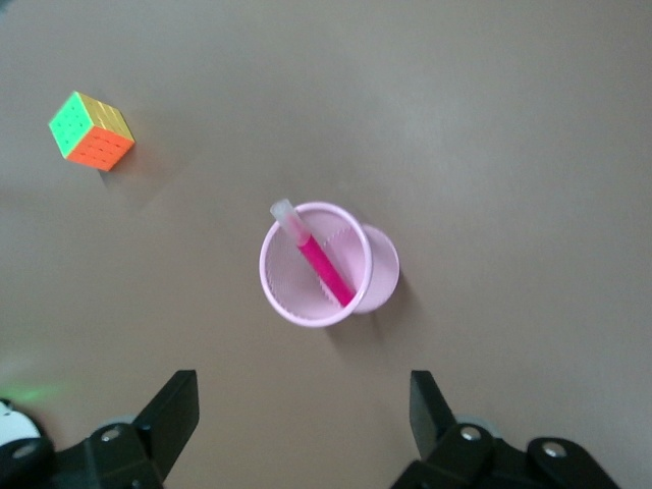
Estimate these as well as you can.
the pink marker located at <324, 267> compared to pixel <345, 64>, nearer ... The pink marker located at <324, 267>
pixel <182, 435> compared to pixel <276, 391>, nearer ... Pixel <182, 435>
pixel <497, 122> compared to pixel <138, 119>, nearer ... Pixel <497, 122>
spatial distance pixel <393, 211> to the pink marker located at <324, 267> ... 9.2cm
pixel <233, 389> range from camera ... 41.8cm
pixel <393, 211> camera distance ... 36.5cm
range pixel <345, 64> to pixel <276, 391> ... 33.7cm
